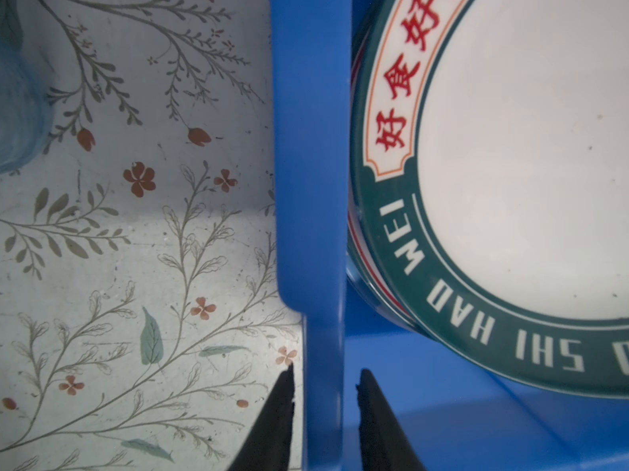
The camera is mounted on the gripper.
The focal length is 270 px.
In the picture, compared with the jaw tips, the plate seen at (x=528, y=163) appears higher.
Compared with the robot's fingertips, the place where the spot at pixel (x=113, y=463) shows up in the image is lower.
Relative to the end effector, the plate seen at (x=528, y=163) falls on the right.
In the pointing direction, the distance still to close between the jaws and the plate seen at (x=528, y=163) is 4.1 cm.
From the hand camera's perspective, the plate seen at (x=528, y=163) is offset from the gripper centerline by 6.4 cm up.
